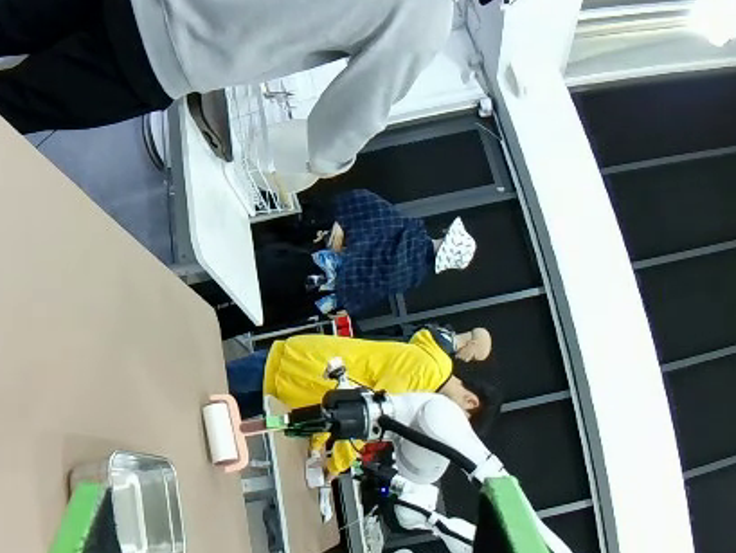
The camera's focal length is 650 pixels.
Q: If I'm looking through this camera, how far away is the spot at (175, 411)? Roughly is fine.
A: roughly 95cm
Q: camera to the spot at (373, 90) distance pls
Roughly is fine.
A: roughly 116cm
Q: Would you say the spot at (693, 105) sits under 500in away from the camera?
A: yes
